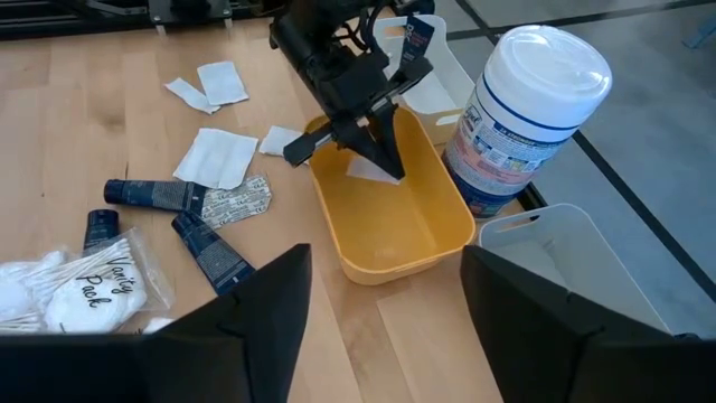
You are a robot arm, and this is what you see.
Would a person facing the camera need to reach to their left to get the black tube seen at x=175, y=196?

no

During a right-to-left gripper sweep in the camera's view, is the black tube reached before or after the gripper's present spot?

after

